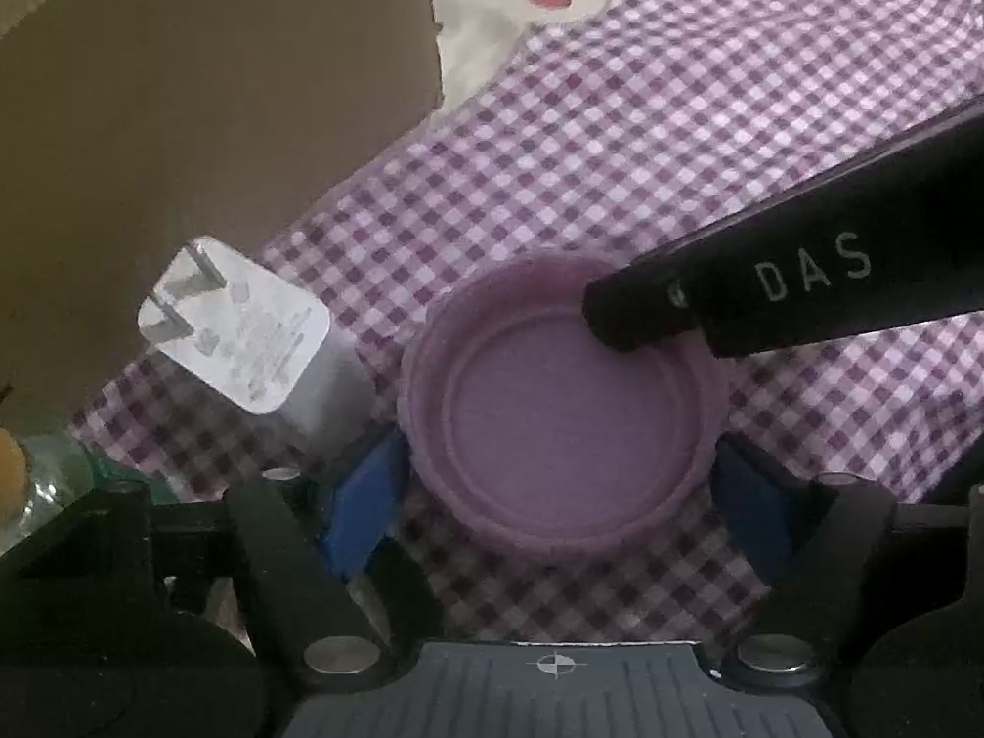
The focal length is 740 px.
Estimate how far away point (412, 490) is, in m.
0.169
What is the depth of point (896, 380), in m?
0.183
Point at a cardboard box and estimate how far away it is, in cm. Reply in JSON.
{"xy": [125, 8], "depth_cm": 11.6}
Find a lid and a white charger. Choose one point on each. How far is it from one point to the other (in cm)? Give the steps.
Lid: pixel (559, 445), depth ≈ 15.2 cm
White charger: pixel (223, 317), depth ≈ 14.1 cm
Offset across the image ≈ 7.5 cm
Depth offset = 15.2 - 14.1 = 1.1 cm
Total distance = √(offset across the image² + depth offset²) = √(7.5² + 1.1²) = 7.6 cm
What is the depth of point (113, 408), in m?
0.175
